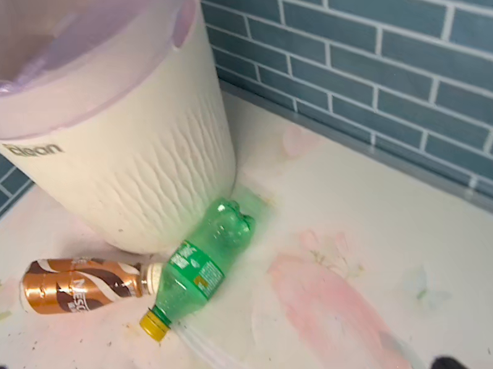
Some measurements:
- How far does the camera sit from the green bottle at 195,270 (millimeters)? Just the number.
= 445
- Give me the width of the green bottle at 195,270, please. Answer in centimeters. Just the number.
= 5.8
